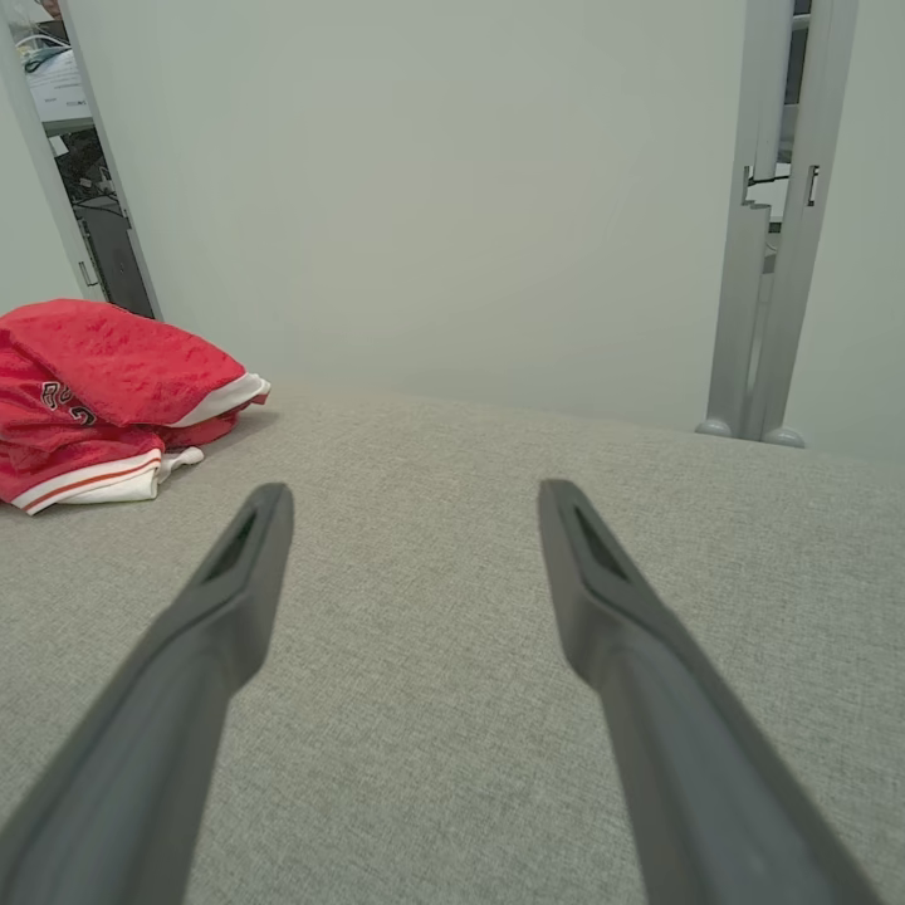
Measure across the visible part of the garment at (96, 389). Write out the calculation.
Real size: about 14.9 cm
Edge pixels: (92, 301), (102, 502)
Size in the image = sqrt((102 - 92)^2 + (502 - 301)^2) = 201 px
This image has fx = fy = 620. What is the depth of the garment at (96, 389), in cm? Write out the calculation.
Distance from the camera = focal length * real size / size in the image = 620 * 14.9 / 201 = 46.0 cm
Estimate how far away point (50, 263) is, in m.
0.85
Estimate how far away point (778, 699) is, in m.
0.23
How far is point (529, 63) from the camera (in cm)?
62.7
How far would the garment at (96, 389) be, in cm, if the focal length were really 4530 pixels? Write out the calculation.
Distance from the camera = focal length * real size / size in the image = 4530 * 14.9 / 201 = 335.8 cm
